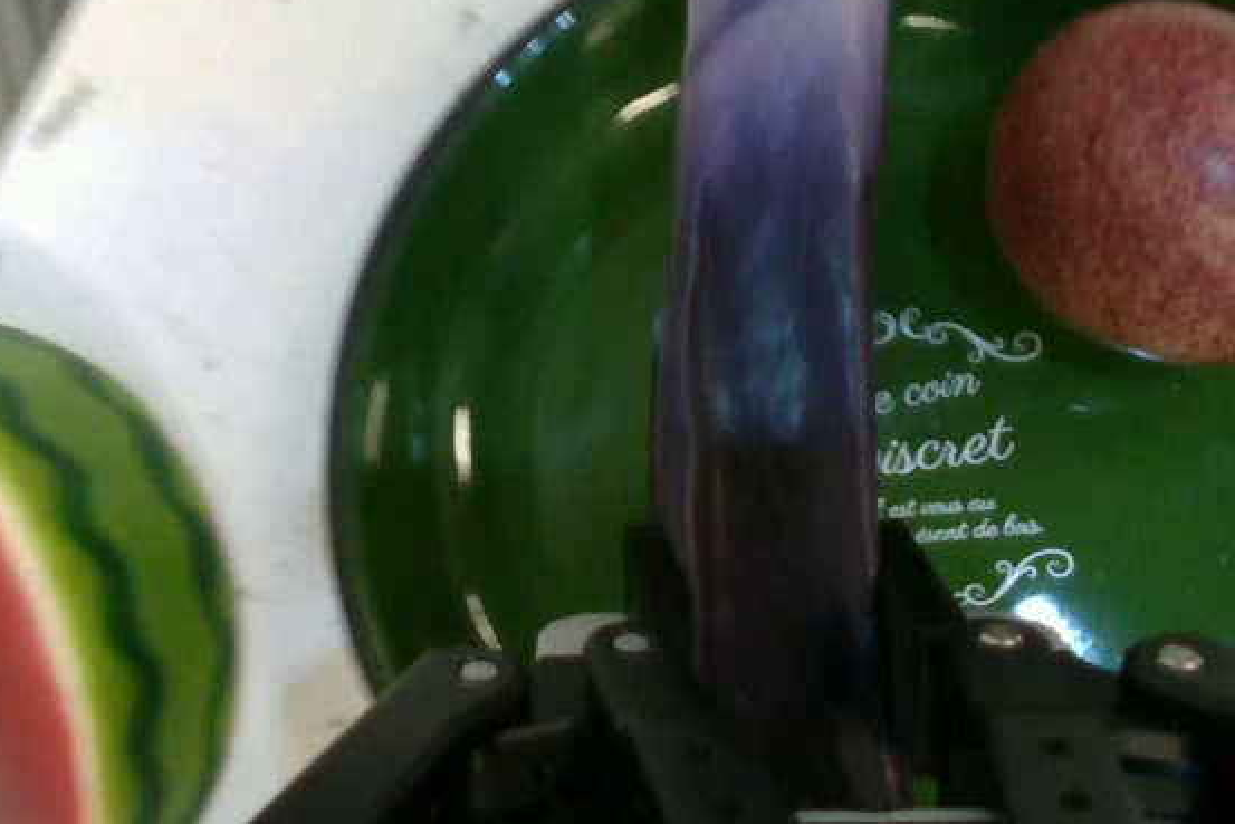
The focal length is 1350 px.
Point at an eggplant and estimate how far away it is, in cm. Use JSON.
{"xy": [767, 467], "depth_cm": 16.1}
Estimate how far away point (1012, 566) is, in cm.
27.5
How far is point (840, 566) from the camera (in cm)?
15.9
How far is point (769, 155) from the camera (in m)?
0.163
